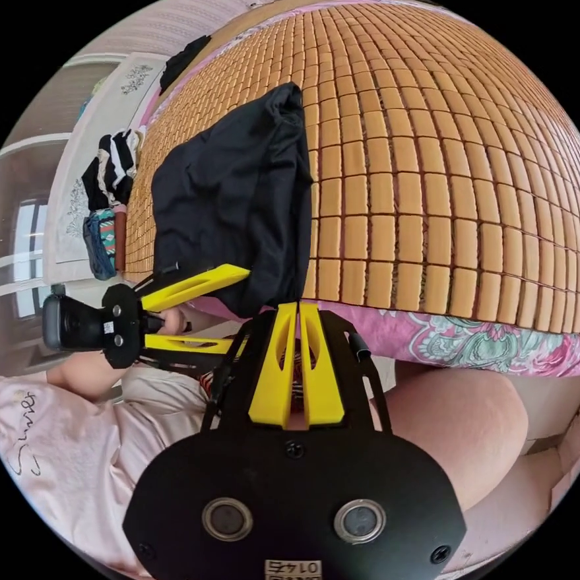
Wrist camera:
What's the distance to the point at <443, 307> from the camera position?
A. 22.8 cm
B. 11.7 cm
B.
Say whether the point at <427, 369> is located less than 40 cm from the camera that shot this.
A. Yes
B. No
A.
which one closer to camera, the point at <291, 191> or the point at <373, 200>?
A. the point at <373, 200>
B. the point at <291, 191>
A.
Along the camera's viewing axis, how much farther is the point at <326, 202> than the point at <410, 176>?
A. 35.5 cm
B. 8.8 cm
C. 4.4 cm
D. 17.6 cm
C.
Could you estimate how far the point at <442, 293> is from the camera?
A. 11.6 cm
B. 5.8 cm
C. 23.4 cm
A.
